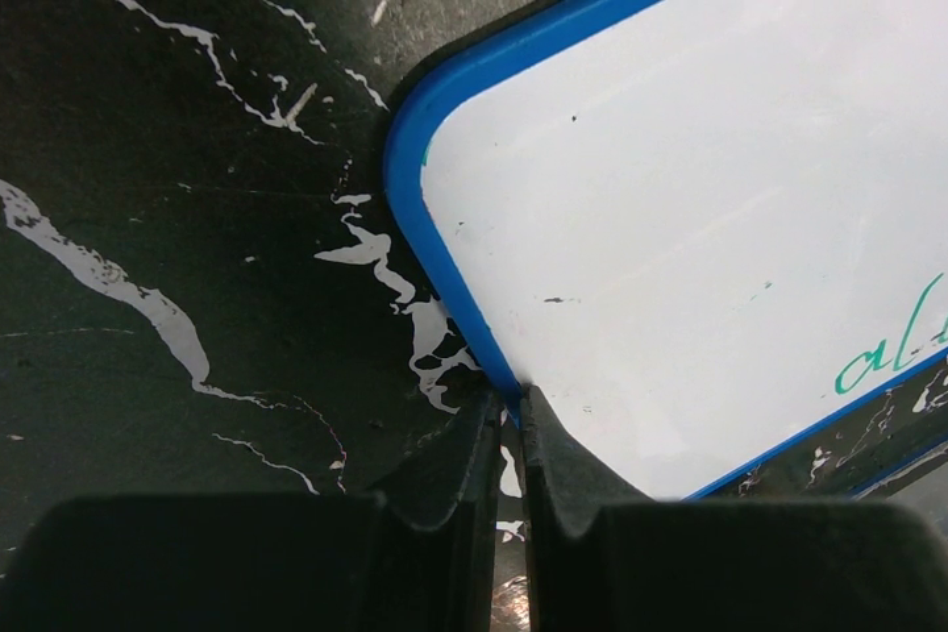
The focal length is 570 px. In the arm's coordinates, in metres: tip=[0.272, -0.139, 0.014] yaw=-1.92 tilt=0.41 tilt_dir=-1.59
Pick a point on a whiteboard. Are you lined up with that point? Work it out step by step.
Whiteboard: at (736, 196)
Spot straight below the gripper: (505, 388)
Gap right in the picture ~ 0.058 m
Gap up in the picture ~ 0.046 m
Picture right, in the arm's axes = (cos(yaw), sin(yaw)) = (cos(-1.92), sin(-1.92)) = (-0.342, -0.940)
Picture up, in the arm's axes = (-sin(yaw), cos(yaw)) = (0.940, -0.342)
Move = gap right * picture right + gap up * picture up = 0.058 * (-0.342, -0.940) + 0.046 * (0.940, -0.342) = (0.023, -0.070) m
Target = tip + move = (0.272, -0.139) + (0.023, -0.070) = (0.295, -0.209) m
Length of the move = sqrt(0.023**2 + (-0.070)**2) = 0.074 m
Lined up (within 0.02 m)? 0.074 >= 0.02, so no
